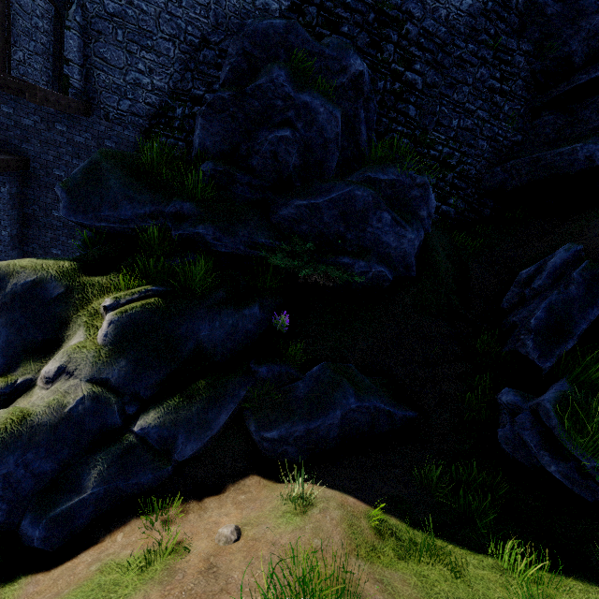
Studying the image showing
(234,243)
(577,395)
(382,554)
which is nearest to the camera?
(382,554)

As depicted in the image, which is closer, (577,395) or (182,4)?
(577,395)

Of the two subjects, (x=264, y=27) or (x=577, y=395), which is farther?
(x=264, y=27)

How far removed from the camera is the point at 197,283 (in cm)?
597

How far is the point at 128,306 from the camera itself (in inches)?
219

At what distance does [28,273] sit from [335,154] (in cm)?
781

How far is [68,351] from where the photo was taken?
5.16 m

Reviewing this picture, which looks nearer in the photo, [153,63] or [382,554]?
[382,554]

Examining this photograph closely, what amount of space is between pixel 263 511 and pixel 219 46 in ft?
42.0

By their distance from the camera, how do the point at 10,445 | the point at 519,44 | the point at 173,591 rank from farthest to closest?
the point at 519,44, the point at 10,445, the point at 173,591

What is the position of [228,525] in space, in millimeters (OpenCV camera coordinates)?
(-999, 3196, 4234)

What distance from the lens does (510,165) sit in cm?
1214

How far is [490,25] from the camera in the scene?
1116 centimetres

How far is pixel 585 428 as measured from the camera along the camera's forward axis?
412 centimetres

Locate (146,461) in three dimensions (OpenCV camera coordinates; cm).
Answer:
(-257, 273, 504)

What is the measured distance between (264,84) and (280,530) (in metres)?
9.56

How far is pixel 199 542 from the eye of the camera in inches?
163

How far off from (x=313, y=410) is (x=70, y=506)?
4029mm

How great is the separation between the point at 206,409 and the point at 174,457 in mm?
914

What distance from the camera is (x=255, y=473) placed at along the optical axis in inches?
228

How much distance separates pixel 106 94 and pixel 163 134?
2.14 meters

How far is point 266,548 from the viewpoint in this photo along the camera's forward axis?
12.5 ft

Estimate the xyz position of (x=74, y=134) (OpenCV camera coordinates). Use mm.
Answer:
(-7774, -5705, 10344)
